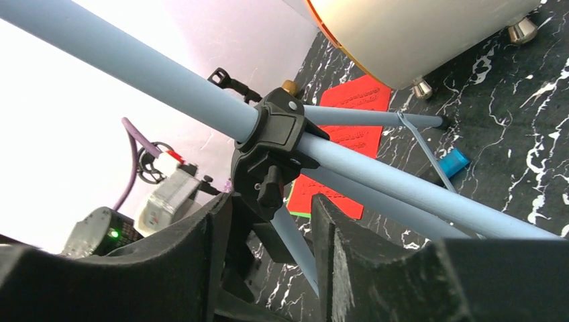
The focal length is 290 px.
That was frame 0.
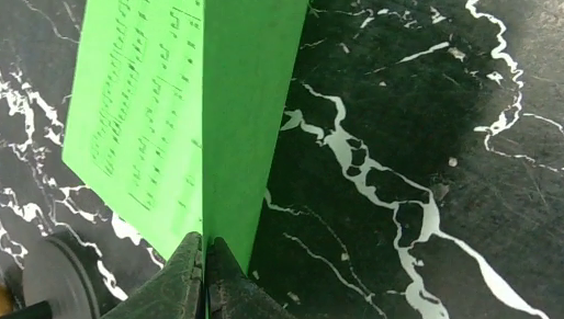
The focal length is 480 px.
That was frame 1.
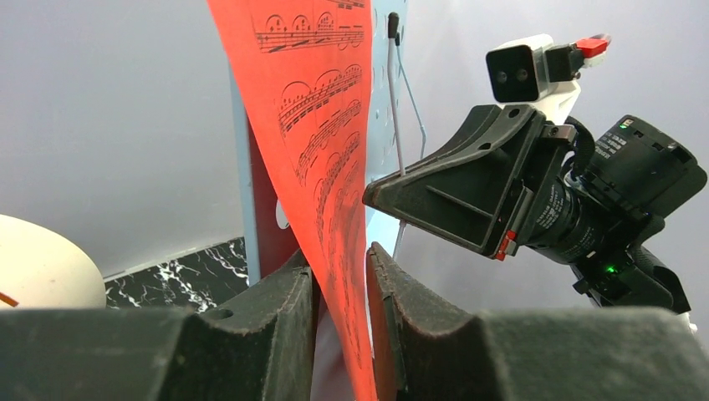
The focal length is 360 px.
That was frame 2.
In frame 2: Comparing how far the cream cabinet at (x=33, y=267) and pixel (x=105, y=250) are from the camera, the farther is pixel (x=105, y=250).
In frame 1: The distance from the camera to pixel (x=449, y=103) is 17.9 centimetres.
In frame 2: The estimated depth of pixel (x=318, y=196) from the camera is 13.4 centimetres.
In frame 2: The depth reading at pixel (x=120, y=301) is 68.8 centimetres.
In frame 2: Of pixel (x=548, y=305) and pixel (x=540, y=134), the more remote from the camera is pixel (x=548, y=305).
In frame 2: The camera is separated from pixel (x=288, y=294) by 8.7 centimetres.
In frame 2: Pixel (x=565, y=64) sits 24.3 centimetres from the camera.
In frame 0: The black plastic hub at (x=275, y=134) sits 14.1 centimetres from the camera.
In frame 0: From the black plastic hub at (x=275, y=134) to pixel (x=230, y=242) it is 17.4 centimetres.
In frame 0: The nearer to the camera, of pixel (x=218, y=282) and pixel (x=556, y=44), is pixel (x=218, y=282).
